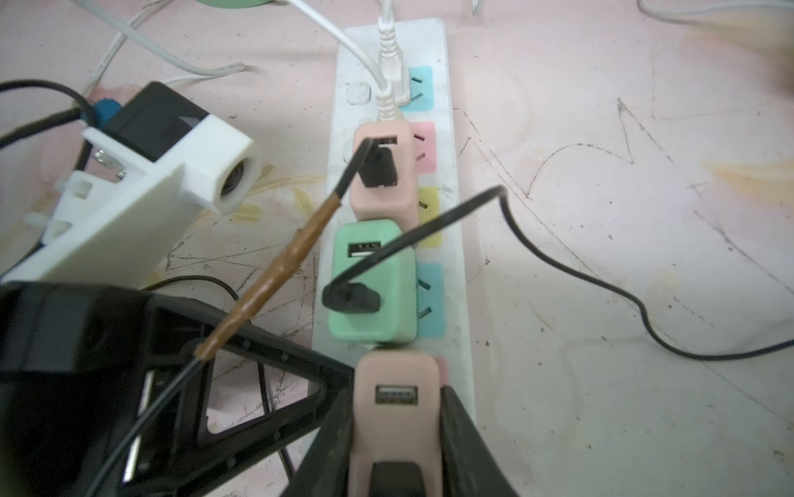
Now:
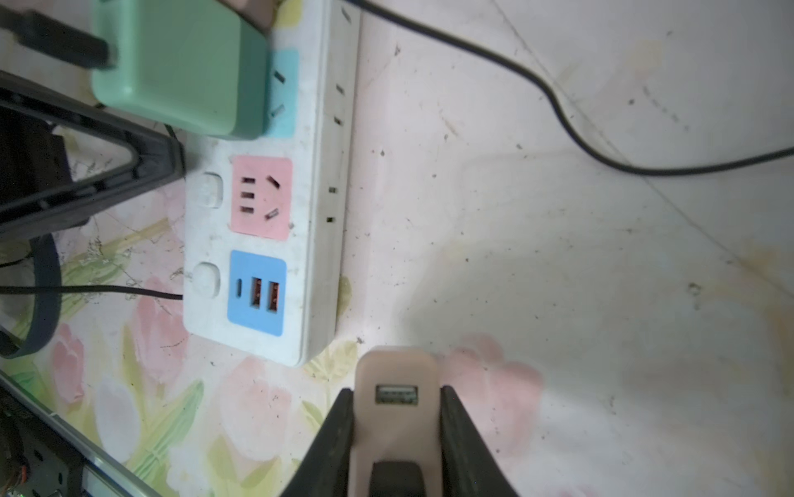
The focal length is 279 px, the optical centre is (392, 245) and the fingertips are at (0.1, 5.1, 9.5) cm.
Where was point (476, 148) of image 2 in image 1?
[569, 339]
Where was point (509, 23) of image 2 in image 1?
[569, 249]
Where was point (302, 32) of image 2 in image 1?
[444, 251]
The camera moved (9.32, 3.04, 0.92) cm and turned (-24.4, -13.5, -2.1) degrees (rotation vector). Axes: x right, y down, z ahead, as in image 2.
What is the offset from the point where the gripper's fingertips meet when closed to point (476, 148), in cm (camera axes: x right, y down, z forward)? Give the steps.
Same point in image 1: (569, 339)
Lens distortion: small
With the camera's turn undone = (569, 339) rotated by (24.4, 13.5, 2.1) degrees = (662, 231)
Disparity in x = 662 - 476 = 186 px
Pixels from centre = 662 - 392 = 270 px
Depth = (focal length × move right - pixels from centre × move ahead) / disparity = (279 × 9.32 - 270 × 0.92) / 186 = (2600.28 - 248.4) / 186 = 2351.88 / 186 = 12.6 cm
Right of the camera ≈ 3.8 cm
Down from the camera ≈ -4.1 cm
From the fingertips = (right, down, depth) - fingertips = (3.8, -4.1, 12.6) - (0.1, 5.1, 9.5) = (3.7, -9.2, 3.1) cm
Between the fingers? no
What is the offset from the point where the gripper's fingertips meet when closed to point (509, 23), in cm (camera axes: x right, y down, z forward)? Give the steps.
Same point in image 1: (569, 249)
Lens distortion: small
With the camera's turn undone = (569, 249) rotated by (24.4, 13.5, 2.1) degrees = (708, 119)
Disparity in x = 708 - 509 = 199 px
Pixels from centre = 708 - 392 = 316 px
Depth = (focal length × move right - pixels from centre × move ahead) / disparity = (279 × 9.32 - 316 × 0.92) / 199 = (2600.28 - 290.72) / 199 = 2309.56 / 199 = 11.6 cm
Right of the camera ≈ 4.9 cm
Down from the camera ≈ -8.6 cm
From the fingertips = (right, down, depth) - fingertips = (4.9, -8.6, 11.6) - (0.1, 5.1, 9.5) = (4.8, -13.7, 2.1) cm
Between the fingers? no
